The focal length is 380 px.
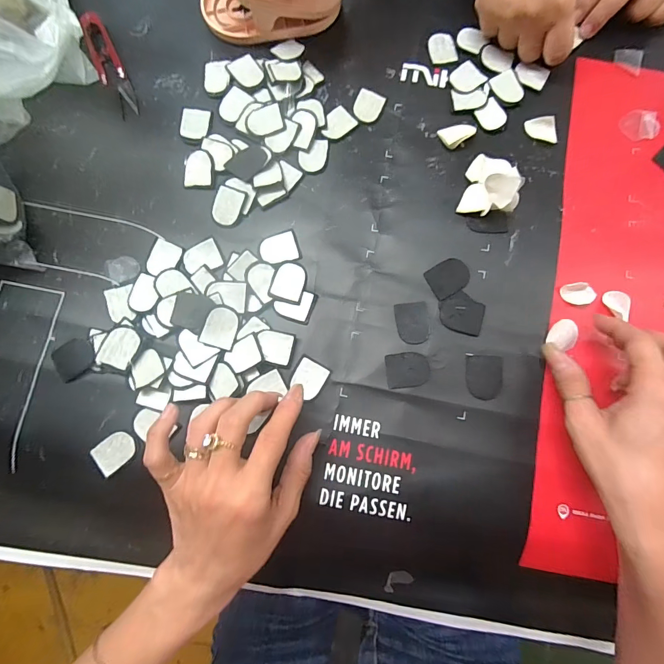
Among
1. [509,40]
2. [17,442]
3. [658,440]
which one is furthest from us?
[509,40]

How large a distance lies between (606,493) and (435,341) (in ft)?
0.485

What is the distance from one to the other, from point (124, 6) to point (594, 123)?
43.7 centimetres

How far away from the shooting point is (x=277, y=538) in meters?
0.262

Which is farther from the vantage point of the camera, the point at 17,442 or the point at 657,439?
the point at 17,442

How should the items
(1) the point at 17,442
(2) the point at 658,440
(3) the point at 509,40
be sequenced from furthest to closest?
(3) the point at 509,40 > (1) the point at 17,442 > (2) the point at 658,440

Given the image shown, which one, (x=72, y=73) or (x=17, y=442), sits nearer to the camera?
(x=17, y=442)

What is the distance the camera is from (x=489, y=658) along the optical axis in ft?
1.172

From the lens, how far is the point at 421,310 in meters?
0.311

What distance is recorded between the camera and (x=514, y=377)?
30.0 cm

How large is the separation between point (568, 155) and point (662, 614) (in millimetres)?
344

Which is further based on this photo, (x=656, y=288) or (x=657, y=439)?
(x=656, y=288)

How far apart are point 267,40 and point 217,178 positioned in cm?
13.7

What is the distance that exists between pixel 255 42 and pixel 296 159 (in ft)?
0.393

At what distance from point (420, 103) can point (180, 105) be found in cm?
21.3

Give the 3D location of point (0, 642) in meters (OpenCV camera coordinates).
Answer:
(-0.831, 0.781, 0.997)

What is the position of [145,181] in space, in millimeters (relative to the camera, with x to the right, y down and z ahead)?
(-158, -129, 331)

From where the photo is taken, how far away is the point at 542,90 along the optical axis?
341mm

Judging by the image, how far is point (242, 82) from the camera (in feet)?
1.105

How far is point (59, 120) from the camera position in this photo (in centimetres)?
33.8

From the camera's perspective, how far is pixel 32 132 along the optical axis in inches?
13.19

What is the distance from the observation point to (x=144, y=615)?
0.812 feet

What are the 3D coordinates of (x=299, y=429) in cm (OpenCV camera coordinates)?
(-2.4, 7.5, 29.5)
